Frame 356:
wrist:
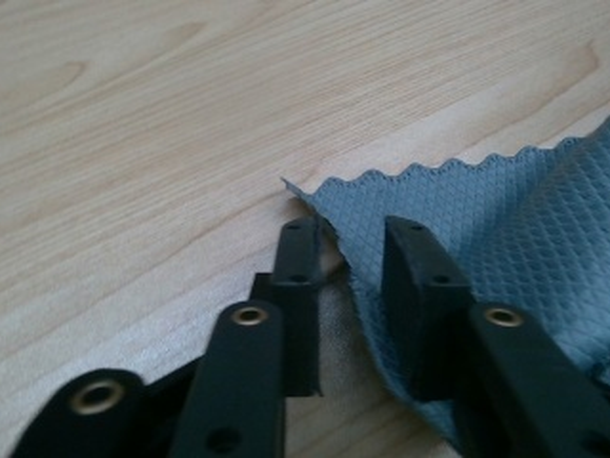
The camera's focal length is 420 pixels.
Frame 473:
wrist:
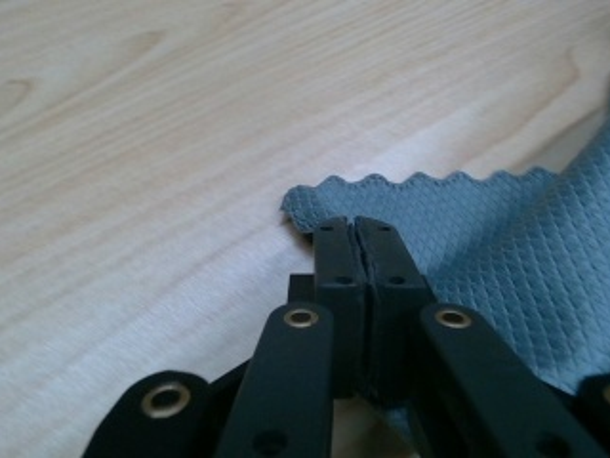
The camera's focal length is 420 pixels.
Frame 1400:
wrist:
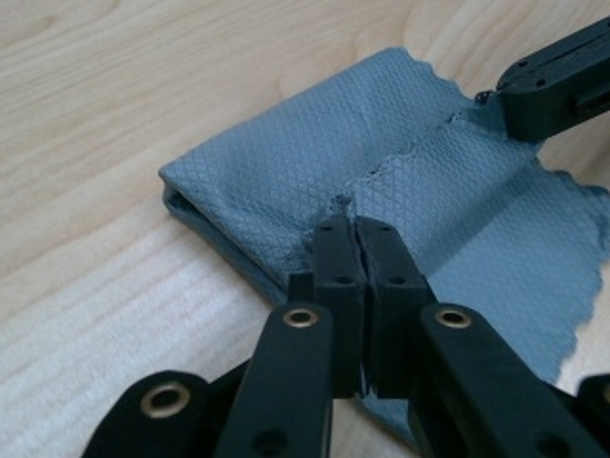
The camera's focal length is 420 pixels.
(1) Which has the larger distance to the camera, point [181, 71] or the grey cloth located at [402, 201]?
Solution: Point [181, 71]
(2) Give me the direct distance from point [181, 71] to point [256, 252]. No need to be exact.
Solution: Approximately 0.11 m
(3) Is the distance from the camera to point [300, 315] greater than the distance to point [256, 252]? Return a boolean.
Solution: False
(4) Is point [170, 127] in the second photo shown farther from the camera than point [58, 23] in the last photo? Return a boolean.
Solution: False
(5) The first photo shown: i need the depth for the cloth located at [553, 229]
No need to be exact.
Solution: Approximately 0.09 m
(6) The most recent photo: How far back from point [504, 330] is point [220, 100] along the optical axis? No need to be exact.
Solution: Approximately 0.06 m
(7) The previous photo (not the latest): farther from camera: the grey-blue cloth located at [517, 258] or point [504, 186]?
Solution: Point [504, 186]
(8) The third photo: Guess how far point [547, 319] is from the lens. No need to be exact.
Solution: Approximately 0.12 m
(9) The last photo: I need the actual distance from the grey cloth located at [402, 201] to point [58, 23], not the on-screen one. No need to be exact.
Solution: Approximately 0.18 m
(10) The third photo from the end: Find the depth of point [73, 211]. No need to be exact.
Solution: Approximately 0.13 m
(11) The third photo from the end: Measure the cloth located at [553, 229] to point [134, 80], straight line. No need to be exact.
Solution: Approximately 0.15 m
